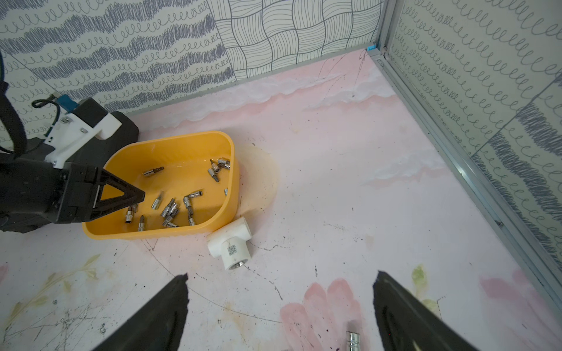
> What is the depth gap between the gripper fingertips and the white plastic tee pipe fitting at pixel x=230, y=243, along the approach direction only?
0.143 m.
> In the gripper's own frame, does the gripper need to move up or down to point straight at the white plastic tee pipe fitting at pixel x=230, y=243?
In gripper coordinates, pointing straight at the white plastic tee pipe fitting at pixel x=230, y=243 requires the gripper to move down.
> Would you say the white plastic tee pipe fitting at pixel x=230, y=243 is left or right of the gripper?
The white plastic tee pipe fitting at pixel x=230, y=243? left.
